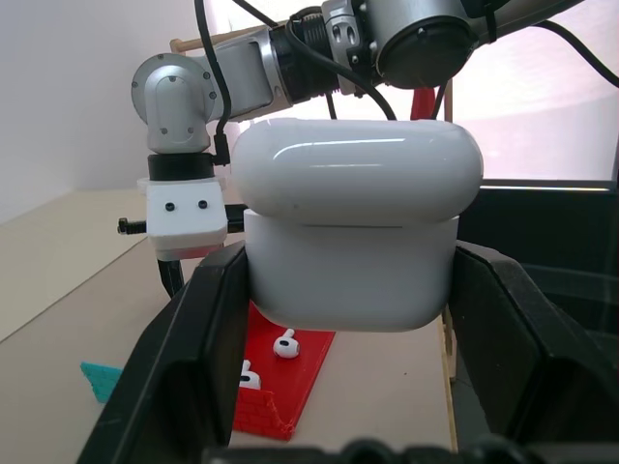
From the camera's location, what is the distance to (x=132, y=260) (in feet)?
1.529

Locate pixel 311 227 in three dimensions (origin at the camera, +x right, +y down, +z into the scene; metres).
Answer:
(0.001, -0.001, 0.084)

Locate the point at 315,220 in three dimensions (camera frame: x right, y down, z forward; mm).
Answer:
(1, -3, 80)

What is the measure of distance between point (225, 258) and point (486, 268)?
5.6 centimetres

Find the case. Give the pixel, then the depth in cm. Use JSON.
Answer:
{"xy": [354, 242], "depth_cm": 8.4}

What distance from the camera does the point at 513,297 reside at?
0.218 ft

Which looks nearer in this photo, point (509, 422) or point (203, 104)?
point (509, 422)

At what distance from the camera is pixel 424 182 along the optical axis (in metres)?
0.070

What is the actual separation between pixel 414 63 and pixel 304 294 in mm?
225

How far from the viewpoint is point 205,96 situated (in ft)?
0.905

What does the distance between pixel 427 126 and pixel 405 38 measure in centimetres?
20.3

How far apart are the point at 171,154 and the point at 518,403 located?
10.27 inches

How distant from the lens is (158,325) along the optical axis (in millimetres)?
66

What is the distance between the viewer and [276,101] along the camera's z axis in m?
0.299

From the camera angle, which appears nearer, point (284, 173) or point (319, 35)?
point (284, 173)

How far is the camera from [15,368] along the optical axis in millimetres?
296

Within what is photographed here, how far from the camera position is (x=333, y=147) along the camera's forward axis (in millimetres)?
72

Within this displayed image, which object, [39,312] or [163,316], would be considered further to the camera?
[39,312]
